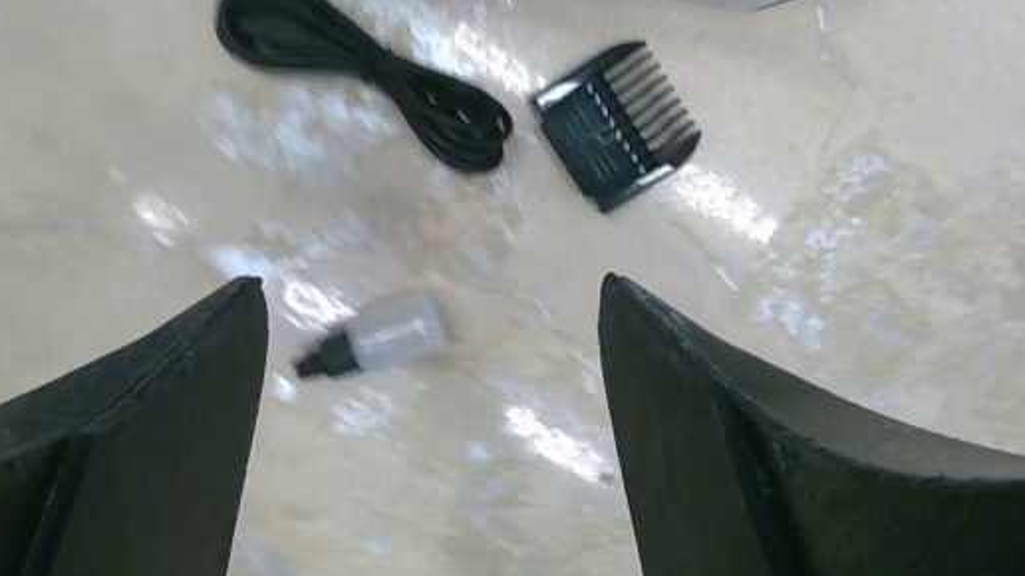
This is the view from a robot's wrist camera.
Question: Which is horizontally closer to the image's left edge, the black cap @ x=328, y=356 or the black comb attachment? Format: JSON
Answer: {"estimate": "the black cap"}

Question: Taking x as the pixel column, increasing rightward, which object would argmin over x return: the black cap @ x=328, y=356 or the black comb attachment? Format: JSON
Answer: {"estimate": "the black cap"}

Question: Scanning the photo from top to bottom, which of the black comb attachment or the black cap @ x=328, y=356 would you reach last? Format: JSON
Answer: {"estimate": "the black cap"}

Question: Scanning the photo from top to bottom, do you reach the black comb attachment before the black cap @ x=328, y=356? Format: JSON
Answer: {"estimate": "yes"}

